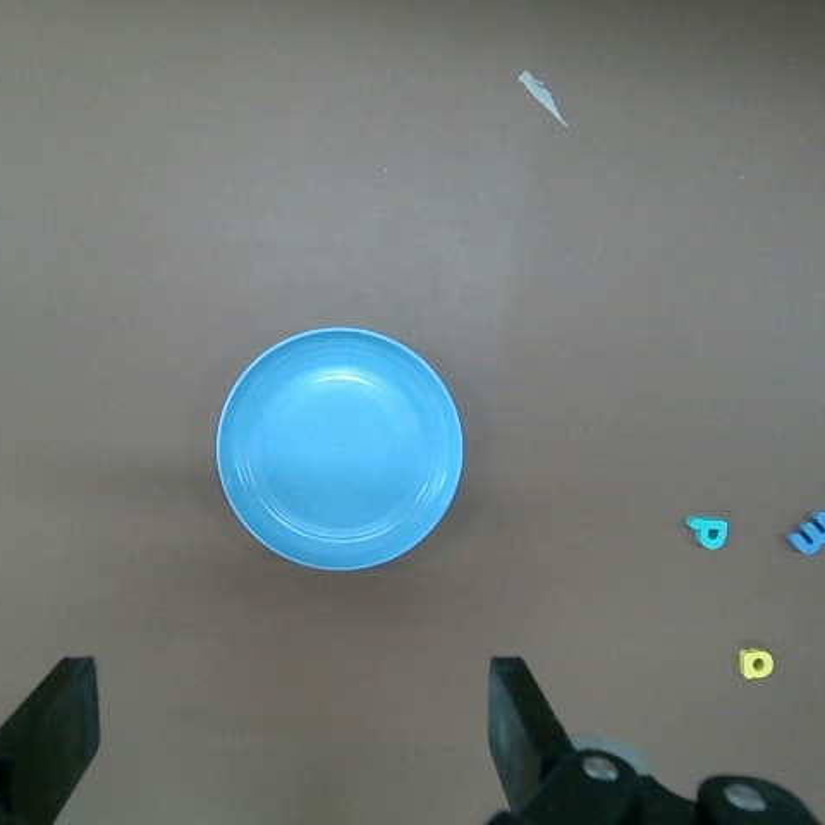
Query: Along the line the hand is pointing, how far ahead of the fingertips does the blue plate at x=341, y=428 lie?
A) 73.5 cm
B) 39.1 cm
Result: B) 39.1 cm
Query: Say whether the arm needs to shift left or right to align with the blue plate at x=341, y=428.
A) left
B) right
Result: B) right
